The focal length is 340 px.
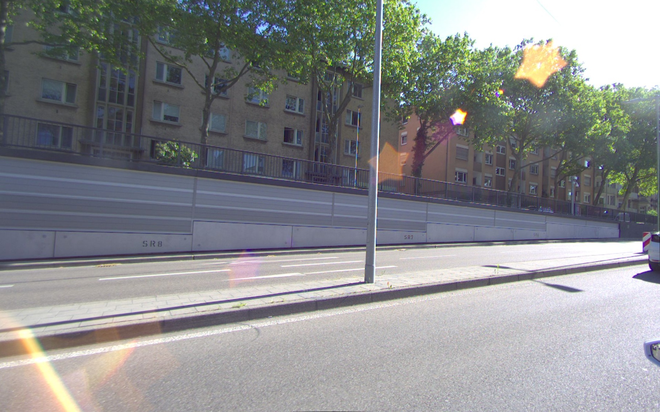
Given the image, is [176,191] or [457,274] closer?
[457,274]

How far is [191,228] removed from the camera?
1256 centimetres

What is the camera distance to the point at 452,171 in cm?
3979

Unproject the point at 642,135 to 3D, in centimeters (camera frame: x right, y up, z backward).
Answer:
(3463, 791, -3784)

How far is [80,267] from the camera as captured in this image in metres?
9.42

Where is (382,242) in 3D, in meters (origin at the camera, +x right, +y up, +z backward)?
(2.51, -1.65, -17.01)

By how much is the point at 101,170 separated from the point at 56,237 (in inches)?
93.0

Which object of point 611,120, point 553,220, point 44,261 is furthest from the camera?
point 611,120

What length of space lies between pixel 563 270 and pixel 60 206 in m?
14.6

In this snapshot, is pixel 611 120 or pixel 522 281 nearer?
pixel 522 281

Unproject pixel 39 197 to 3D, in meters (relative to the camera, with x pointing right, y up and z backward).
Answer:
(-8.99, 0.32, -10.37)

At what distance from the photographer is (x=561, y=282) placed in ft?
23.3

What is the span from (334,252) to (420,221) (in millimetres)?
6889

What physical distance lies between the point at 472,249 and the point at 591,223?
20254 mm

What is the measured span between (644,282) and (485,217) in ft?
46.7

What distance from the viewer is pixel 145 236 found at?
38.7 ft

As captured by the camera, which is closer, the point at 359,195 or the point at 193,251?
the point at 193,251

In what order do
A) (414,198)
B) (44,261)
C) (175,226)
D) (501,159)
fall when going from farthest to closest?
(501,159), (414,198), (175,226), (44,261)

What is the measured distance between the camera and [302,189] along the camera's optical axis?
14.9 m

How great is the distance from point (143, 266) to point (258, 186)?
5469 millimetres

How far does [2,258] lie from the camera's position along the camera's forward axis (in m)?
10.00

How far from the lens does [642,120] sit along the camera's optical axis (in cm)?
4027

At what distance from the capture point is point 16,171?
33.2ft
